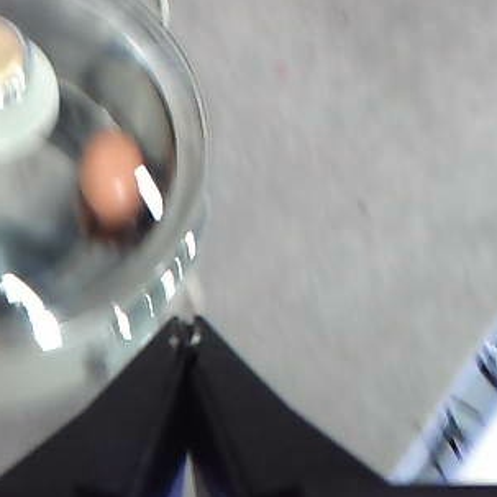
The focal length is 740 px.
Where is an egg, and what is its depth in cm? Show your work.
Position in the image: (110, 191)
Opposite edges: (109, 230), (112, 130)
Size in pixels = √((112 − 109)² + (230 − 130)²) = 100 px
Real size ≈ 6.7 cm
Distance from the camera = focal length × real size ÷ size in pixels = 740 × 6.7 ÷ 100 = 49.6 cm
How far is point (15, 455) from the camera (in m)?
0.45
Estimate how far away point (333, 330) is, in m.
0.52
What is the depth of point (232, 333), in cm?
51.0
